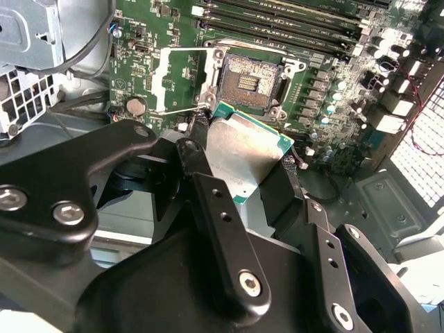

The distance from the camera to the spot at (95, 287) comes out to 0.058 m.
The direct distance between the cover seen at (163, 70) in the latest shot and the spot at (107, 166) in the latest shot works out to 0.218 m.
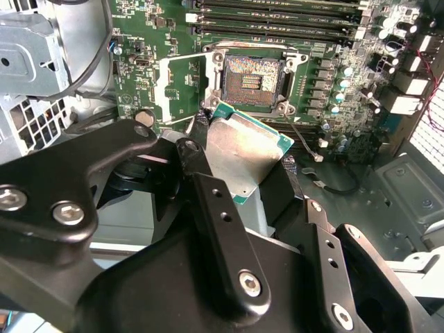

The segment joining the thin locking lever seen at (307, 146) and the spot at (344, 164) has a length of 0.056 m.
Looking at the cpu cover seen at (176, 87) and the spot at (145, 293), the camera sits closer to the spot at (145, 293).
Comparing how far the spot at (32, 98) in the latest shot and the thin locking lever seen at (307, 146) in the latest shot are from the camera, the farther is the thin locking lever seen at (307, 146) in the latest shot.
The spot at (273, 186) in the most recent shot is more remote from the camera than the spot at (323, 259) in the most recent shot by 0.057 m.
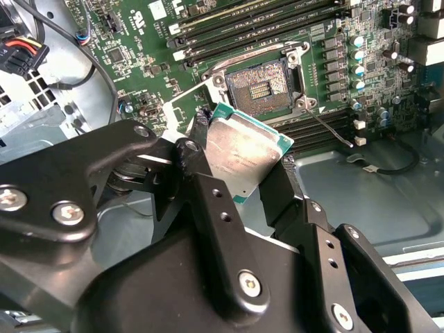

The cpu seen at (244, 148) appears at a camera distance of 0.143 m.
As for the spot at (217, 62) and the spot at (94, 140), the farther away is the spot at (217, 62).
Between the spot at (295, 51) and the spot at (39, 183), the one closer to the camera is the spot at (39, 183).
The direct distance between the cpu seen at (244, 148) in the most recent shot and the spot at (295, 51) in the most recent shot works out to 0.152 m.
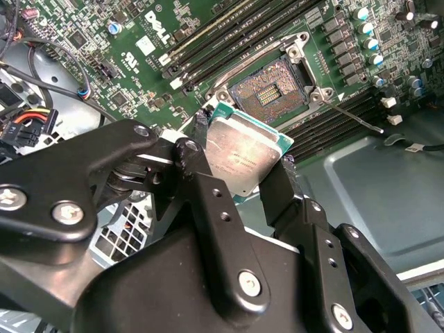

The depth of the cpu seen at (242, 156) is 0.145 m.
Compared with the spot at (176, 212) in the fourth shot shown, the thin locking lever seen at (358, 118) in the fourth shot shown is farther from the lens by 0.166 m.
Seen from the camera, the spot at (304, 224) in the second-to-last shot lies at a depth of 0.107 m.
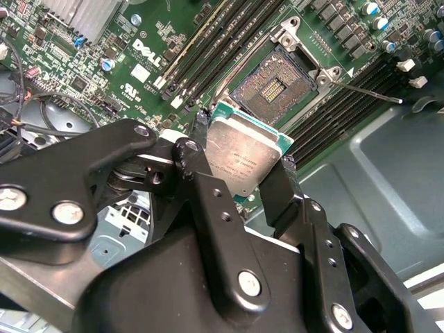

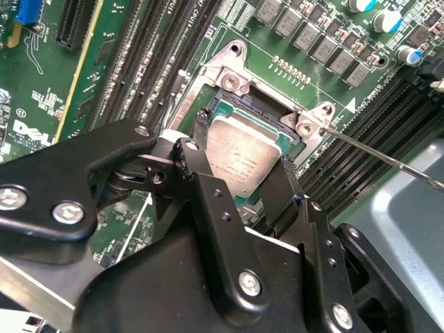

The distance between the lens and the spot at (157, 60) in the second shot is 0.273 m.
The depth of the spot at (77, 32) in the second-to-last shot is 0.214 m.
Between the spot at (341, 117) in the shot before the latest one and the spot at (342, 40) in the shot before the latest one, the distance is 0.068 m.
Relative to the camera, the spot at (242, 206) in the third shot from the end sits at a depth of 0.310 m.
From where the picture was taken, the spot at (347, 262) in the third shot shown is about 0.105 m away.
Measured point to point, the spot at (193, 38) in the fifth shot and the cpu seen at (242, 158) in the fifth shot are 0.126 m apart.
